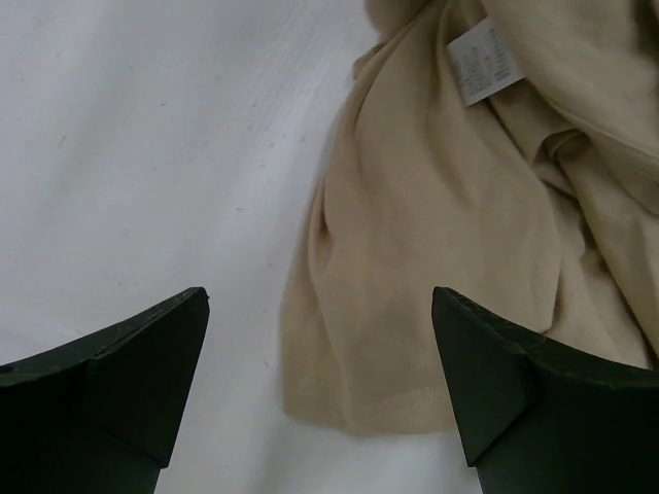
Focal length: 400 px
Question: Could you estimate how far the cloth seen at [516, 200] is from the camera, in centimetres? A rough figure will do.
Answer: Estimated at 19 cm.

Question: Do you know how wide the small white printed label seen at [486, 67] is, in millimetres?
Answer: About 24 mm, judging by the image.

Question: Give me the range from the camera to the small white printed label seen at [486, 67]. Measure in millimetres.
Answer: Looks like 178 mm.

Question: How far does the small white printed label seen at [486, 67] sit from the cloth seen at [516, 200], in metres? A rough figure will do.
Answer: Somewhere around 0.06 m.

